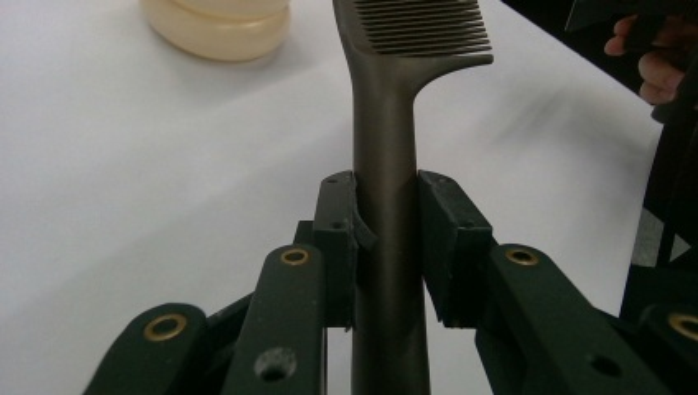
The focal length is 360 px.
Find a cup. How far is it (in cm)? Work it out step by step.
Pixel: (218, 28)
Edge pixels: (155, 31), (287, 31)
Apparent span = 287 - 155 = 132 px
Actual span ~ 8.7 cm
Distance from the camera = focal length * actual span / apparent span = 360 * 8.7 / 132 = 23.7 cm
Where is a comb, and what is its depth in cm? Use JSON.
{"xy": [387, 165], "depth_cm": 9.0}
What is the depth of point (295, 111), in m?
0.250
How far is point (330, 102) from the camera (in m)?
0.265
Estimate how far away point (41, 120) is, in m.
0.185
